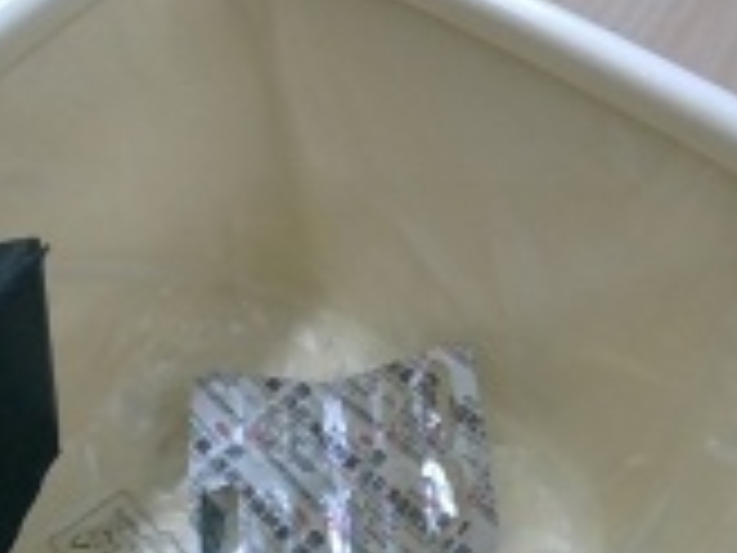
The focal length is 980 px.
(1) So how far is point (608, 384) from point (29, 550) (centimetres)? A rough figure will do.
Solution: 15 cm.
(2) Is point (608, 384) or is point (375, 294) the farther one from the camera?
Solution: Point (375, 294).
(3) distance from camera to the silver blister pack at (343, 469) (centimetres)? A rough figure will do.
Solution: 26 cm.
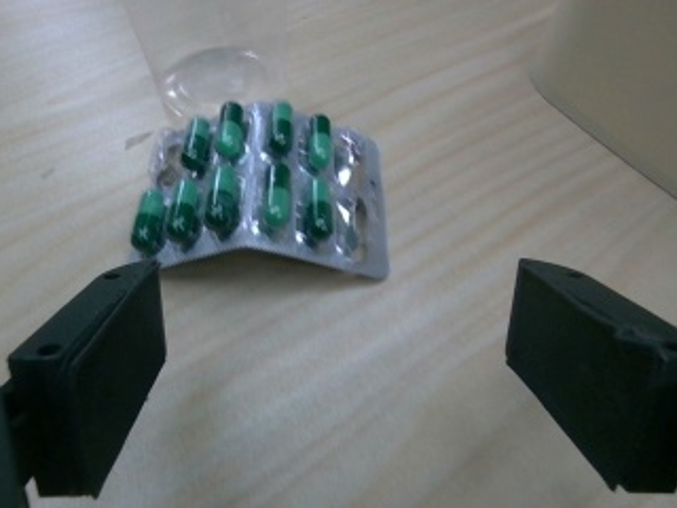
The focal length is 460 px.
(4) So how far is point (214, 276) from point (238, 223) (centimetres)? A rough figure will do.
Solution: 2 cm.
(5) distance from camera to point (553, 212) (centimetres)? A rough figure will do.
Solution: 16 cm.
